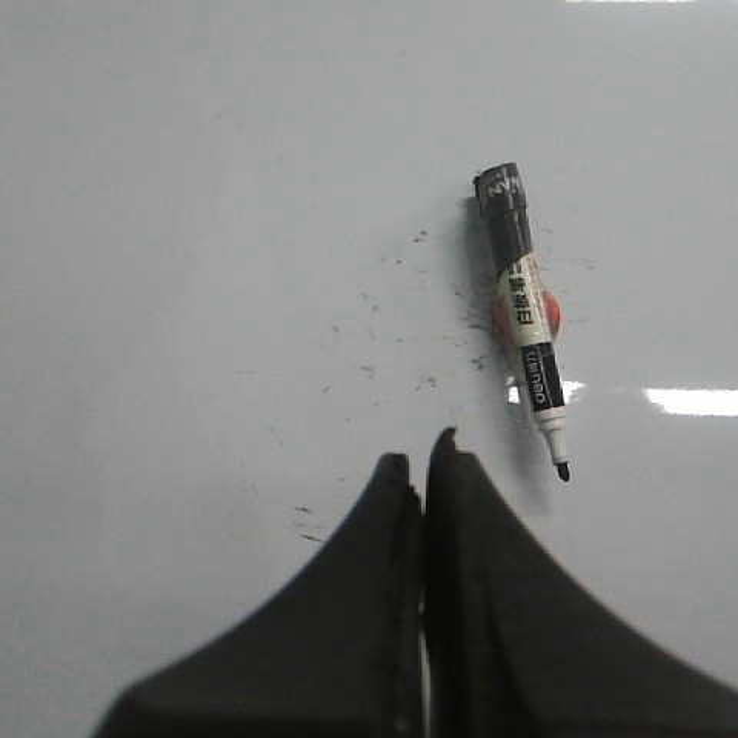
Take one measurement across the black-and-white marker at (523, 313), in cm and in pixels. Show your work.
True size ≈ 12.0 cm
Edges: (499, 166), (544, 437)
Apparent size = √((544 - 499)² + (437 - 166)²) = 275 px
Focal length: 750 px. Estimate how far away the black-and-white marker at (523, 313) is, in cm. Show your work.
Distance = focal length · true size / apparent size = 750 · 12.0 / 275 = 32.7 cm
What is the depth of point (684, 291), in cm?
34.7
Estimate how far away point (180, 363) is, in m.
0.354
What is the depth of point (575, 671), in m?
0.066
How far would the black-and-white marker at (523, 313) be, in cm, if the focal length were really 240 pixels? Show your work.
Distance = focal length · true size / apparent size = 240 · 12.0 / 275 = 10.5 cm
